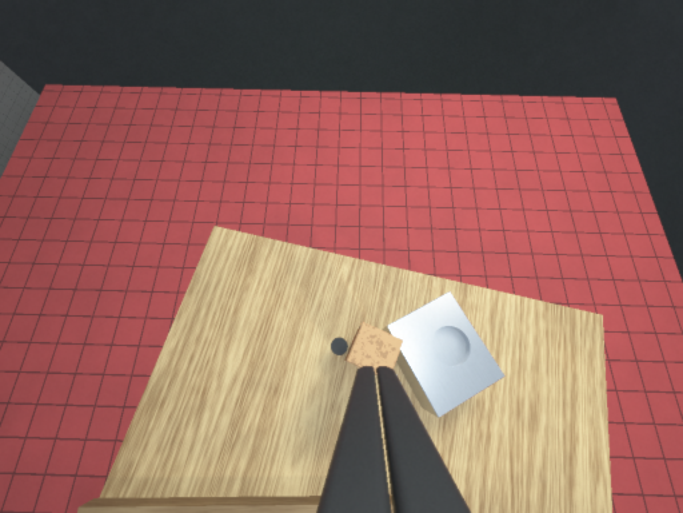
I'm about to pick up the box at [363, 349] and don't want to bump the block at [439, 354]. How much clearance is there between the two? 4 millimetres
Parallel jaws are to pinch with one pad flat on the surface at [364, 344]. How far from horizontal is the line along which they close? 90°
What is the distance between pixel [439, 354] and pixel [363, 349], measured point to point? 87 millimetres
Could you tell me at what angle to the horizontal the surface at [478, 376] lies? 0°
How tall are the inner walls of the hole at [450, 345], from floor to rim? 8 millimetres
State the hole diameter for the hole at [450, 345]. 30 millimetres
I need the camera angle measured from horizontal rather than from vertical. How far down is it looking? 71°
